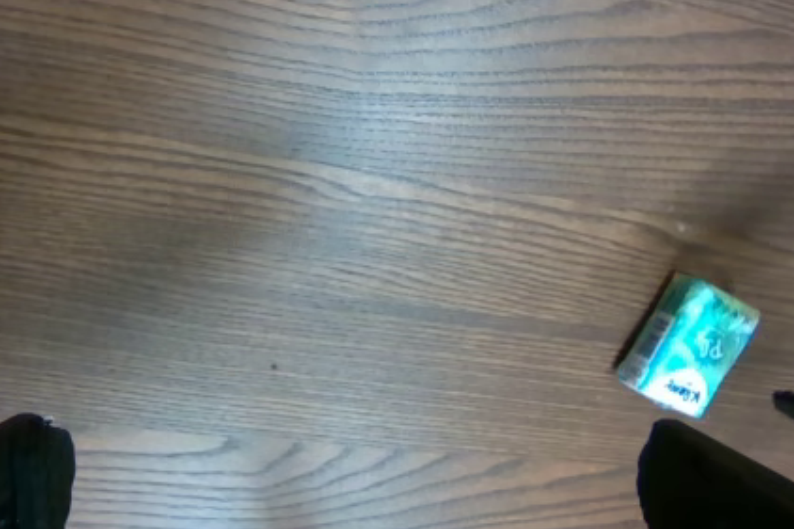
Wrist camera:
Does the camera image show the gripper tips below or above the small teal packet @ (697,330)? below
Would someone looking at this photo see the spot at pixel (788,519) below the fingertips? yes
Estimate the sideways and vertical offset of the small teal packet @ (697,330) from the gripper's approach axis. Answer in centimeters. right: 20 centimeters, down: 14 centimeters
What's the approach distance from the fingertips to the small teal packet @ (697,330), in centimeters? 22 centimeters
